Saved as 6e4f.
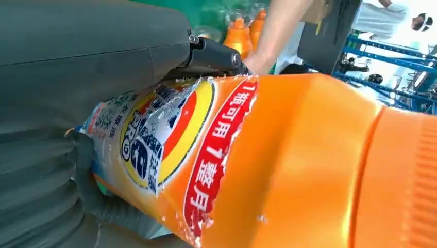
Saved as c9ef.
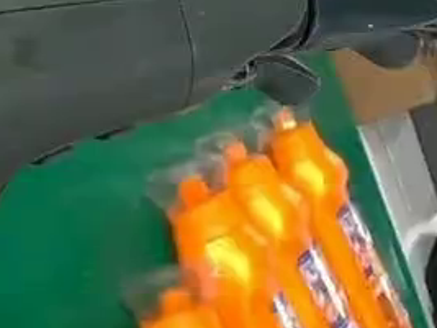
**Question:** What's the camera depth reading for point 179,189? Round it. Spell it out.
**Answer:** fifty-four centimetres

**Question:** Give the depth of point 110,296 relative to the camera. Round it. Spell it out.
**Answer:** forty-eight centimetres

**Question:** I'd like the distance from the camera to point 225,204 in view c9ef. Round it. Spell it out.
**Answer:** fifty-three centimetres

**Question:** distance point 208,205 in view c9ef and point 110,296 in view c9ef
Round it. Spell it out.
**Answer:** nine centimetres

